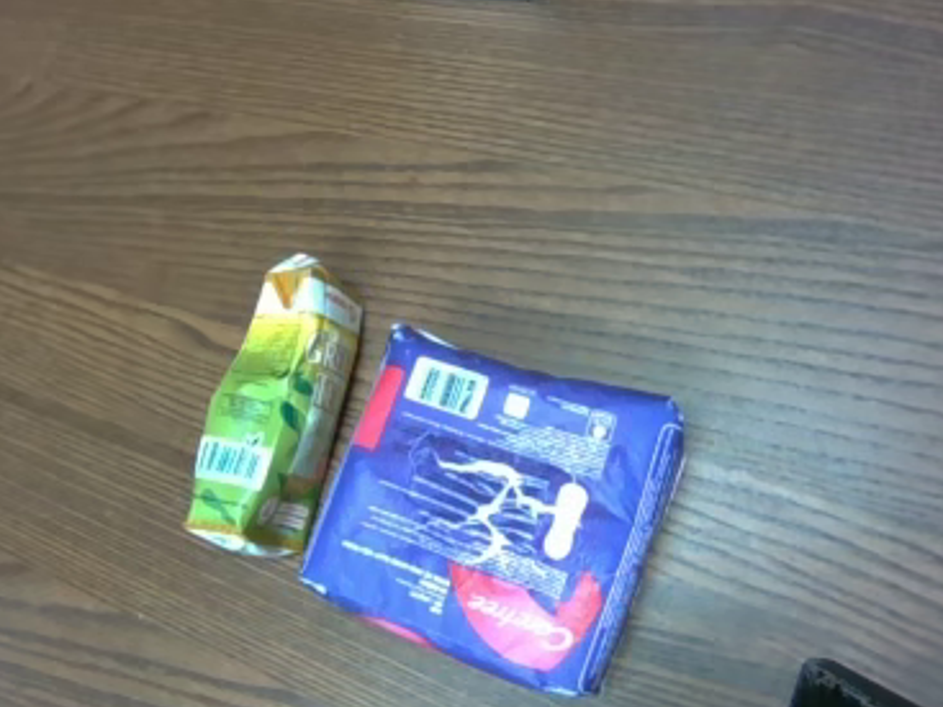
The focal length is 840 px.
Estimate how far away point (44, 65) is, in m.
0.549
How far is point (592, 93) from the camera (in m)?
0.415
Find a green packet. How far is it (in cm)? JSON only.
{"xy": [273, 410], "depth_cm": 37.9}
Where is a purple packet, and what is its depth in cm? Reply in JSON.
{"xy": [515, 464], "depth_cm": 32.9}
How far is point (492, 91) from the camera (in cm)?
43.4
